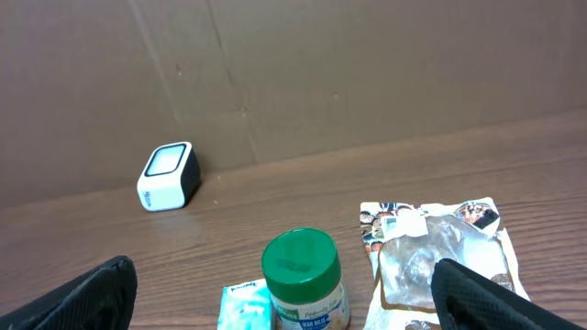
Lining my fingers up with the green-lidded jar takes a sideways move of 0.007 m right.
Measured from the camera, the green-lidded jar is 0.239 m away.
